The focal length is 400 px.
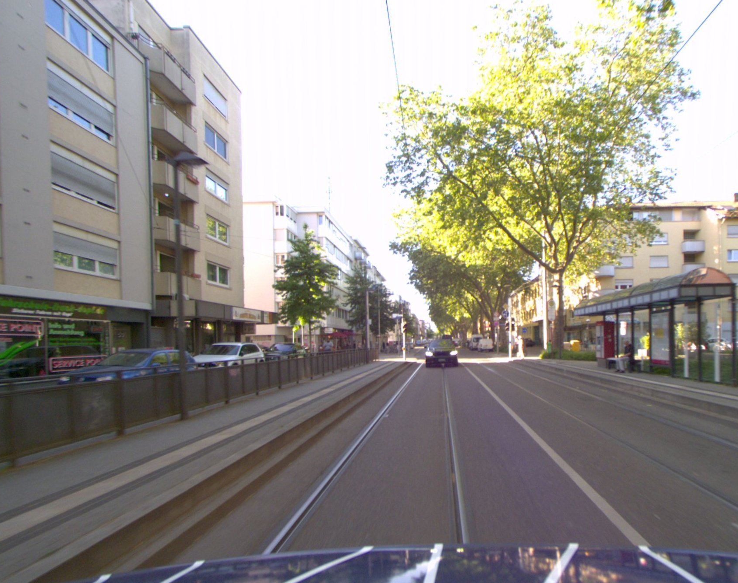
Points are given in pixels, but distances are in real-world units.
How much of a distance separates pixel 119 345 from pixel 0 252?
6.66 metres

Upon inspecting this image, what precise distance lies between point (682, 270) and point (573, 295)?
1389 centimetres

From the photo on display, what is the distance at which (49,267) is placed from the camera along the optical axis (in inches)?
638

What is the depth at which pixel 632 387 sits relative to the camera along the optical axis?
30.8 ft

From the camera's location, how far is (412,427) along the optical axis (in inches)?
293

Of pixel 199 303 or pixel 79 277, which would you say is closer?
pixel 79 277

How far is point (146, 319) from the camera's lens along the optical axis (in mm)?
20551

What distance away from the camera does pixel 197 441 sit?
6071 mm

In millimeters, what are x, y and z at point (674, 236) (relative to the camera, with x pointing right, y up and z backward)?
(35206, 6538, -41595)

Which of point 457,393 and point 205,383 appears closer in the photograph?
point 205,383

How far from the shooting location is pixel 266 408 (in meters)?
9.03

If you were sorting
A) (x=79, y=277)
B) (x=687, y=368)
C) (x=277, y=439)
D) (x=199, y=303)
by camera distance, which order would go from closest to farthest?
(x=277, y=439), (x=687, y=368), (x=79, y=277), (x=199, y=303)

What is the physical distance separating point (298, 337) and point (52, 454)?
43.1m

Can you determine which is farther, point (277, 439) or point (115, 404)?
point (115, 404)

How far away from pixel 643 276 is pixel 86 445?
50.6 meters

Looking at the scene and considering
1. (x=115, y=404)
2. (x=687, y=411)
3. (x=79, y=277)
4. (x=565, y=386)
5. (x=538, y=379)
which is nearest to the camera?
(x=115, y=404)

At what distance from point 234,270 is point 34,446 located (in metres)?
23.9

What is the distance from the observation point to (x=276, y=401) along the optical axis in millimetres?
9942

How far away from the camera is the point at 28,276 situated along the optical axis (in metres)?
15.5

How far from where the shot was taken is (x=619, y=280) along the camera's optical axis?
42327 mm

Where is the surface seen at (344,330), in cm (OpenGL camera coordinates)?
(-312, -604, -6147)

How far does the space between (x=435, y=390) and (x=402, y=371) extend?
702cm

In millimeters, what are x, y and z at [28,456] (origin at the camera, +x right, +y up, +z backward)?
(-3729, -1890, -5014)
